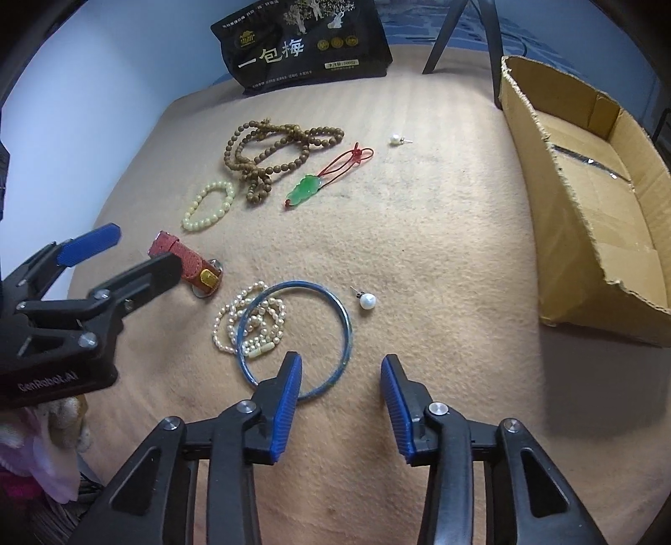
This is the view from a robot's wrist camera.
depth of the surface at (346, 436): 12.2 centimetres.
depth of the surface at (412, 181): 16.9 centimetres.
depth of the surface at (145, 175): 31.0 centimetres.
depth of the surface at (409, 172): 17.3 centimetres.
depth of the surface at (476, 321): 12.6 centimetres.
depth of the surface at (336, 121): 22.0 centimetres.
